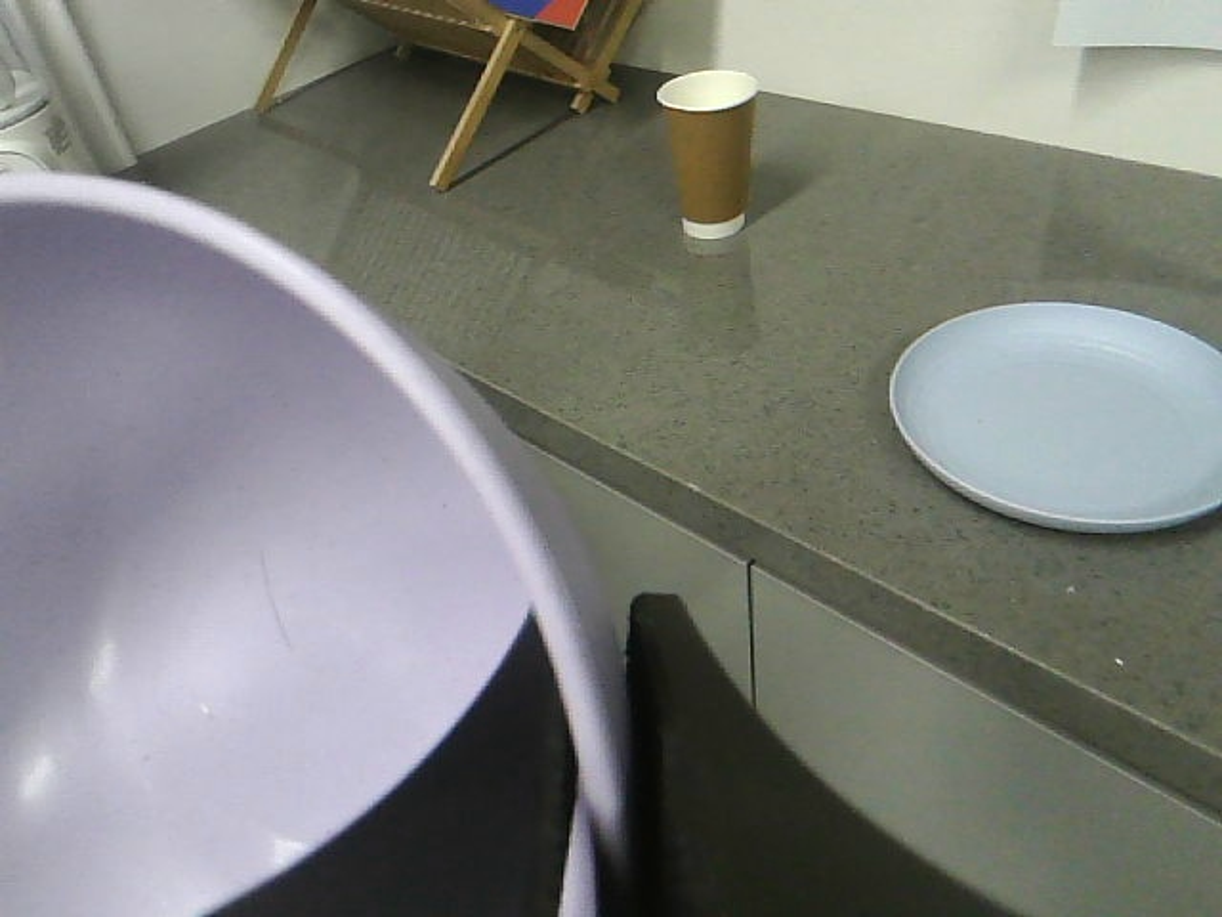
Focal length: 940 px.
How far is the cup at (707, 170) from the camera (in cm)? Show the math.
True size ~ 15.0 cm
Edges: (707, 71), (707, 237)
Size in the image = 237 - 71 = 166 px
Depth = focal length * true size / size in the image = 940 * 15.0 / 166 = 84.9 cm
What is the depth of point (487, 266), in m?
0.918
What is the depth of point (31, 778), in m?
0.150
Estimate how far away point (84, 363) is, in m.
0.140
